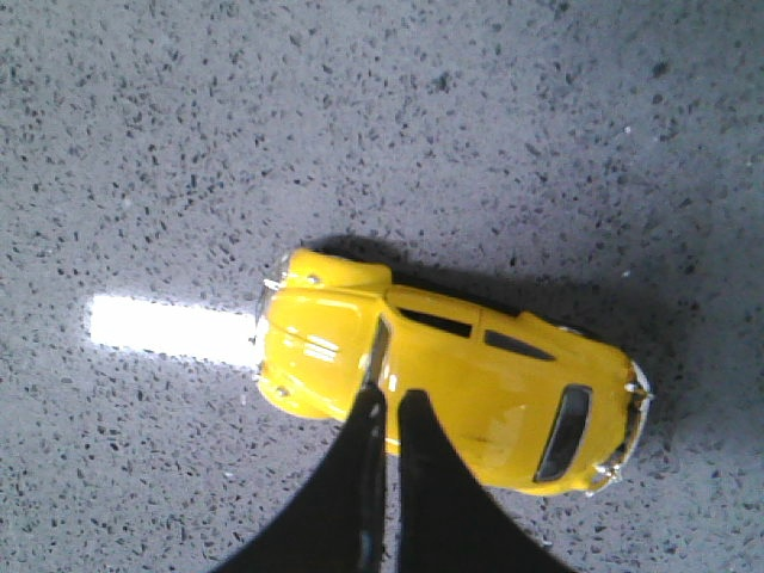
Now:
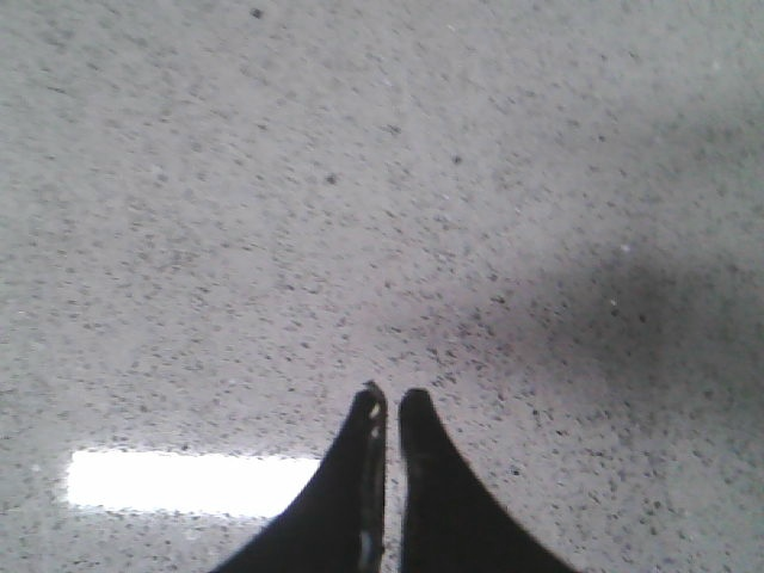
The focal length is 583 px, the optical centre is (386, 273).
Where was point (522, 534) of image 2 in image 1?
on the gripper
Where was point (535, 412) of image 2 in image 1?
[718, 475]
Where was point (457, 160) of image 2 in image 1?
[656, 65]
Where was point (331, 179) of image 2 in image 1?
[438, 80]
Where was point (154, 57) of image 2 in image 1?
out of view
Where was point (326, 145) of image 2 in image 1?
[435, 19]
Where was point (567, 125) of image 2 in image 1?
out of view
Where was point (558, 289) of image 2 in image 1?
out of view
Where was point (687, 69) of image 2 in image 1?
out of view
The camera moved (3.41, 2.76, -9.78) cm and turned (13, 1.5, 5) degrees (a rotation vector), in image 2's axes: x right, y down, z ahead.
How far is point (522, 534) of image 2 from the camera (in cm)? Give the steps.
Same point in image 1: it moves with the camera, so can't triangulate
Depth ≈ 7.1 cm
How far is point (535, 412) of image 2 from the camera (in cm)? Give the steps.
Same point in image 1: (718, 475)
Lens distortion: small
Without the rotation = (718, 475) rotated by (-13, -1.5, -5) degrees = (756, 600)
Shift in x = 756 − 535 = 221 px
Pixels from centre = 756 − 386 = 370 px
Depth = (focal length × move right − pixels from centre × move ahead) ÷ shift = (583 × 3.41 − 370 × (-9.78)) ÷ 221 = (1988.03 − (-3618.6)) ÷ 221 = 5606.63 ÷ 221 = 25.4 cm
